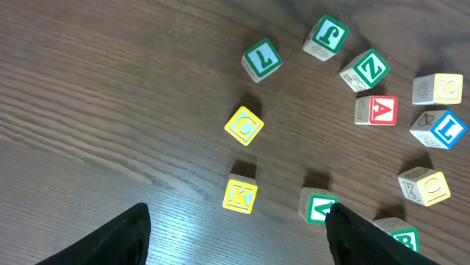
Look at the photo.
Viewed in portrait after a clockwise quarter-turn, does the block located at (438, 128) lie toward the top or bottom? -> bottom
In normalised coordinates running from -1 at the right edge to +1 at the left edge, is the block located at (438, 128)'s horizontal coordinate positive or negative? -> negative
